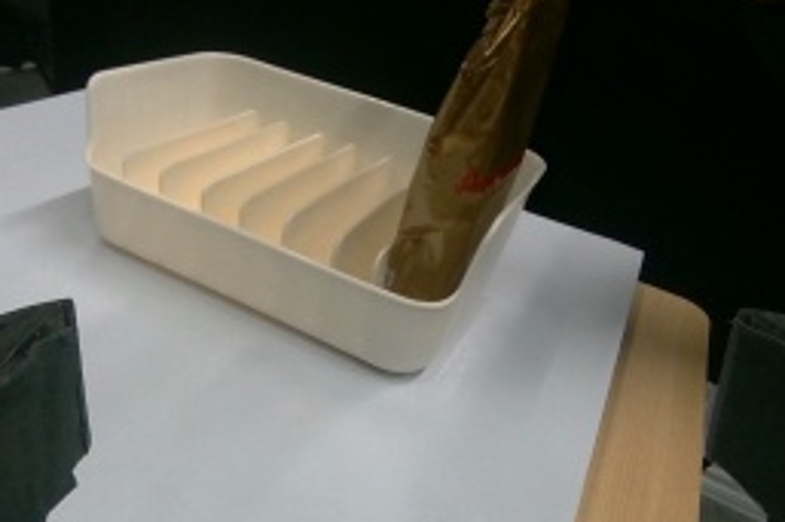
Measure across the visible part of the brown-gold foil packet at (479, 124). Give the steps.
Physical span ~ 4.1 cm
Edges: (441, 109), (526, 143)
Span in the image = sqrt((526 - 441)**2 + (143 - 109)**2) = 92 px
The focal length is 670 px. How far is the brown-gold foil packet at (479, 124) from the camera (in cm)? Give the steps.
Depth = focal length * physical span / span in the image = 670 * 4.1 / 92 = 29.9 cm
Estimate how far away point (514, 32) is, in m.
0.269
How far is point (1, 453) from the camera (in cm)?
6.9
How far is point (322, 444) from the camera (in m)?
0.287
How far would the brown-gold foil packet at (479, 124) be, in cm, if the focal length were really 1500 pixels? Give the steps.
Depth = focal length * physical span / span in the image = 1500 * 4.1 / 92 = 66.8 cm
